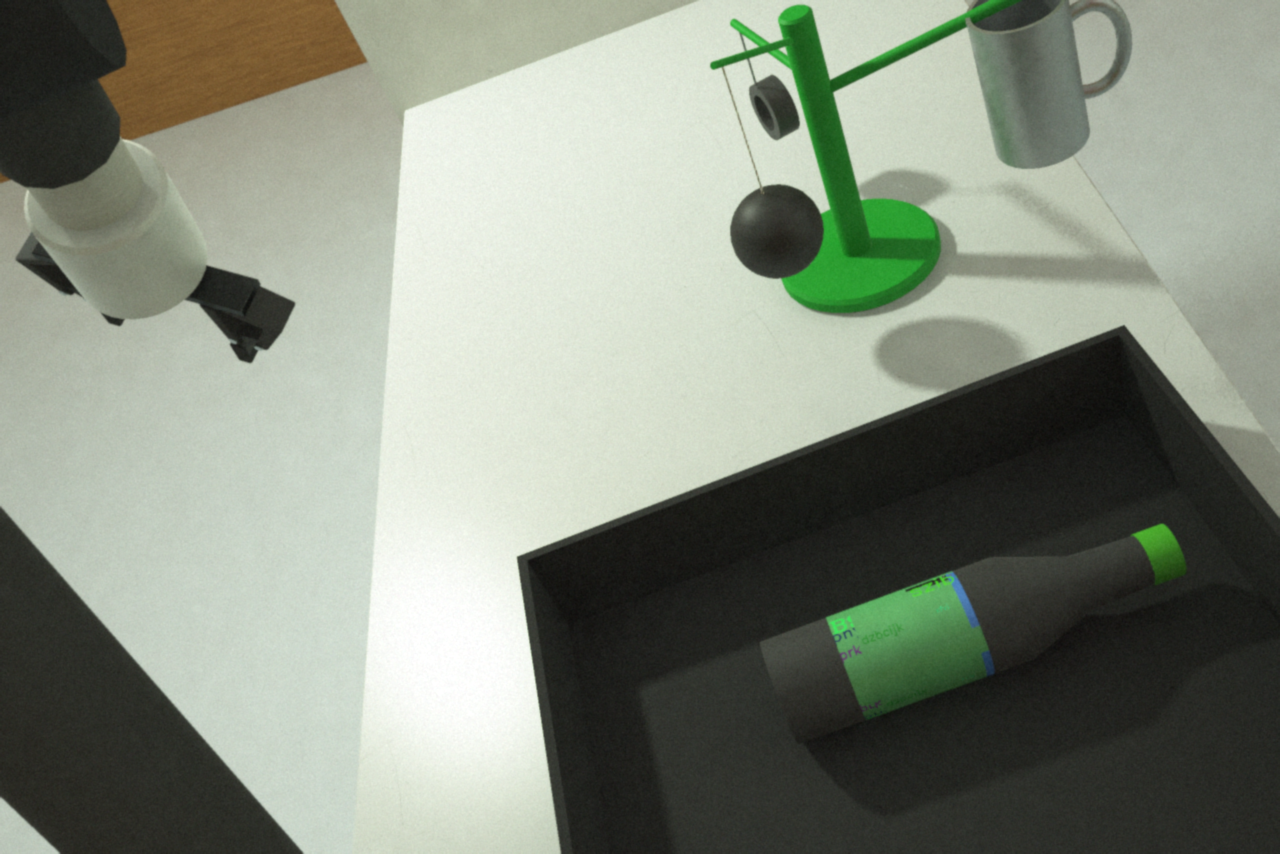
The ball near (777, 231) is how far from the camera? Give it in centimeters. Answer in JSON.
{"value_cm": 84.8}
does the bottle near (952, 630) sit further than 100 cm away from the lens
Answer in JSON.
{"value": false}
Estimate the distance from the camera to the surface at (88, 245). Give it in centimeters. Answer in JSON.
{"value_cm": 56.5}
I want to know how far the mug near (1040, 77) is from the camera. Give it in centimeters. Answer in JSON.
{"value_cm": 81.5}
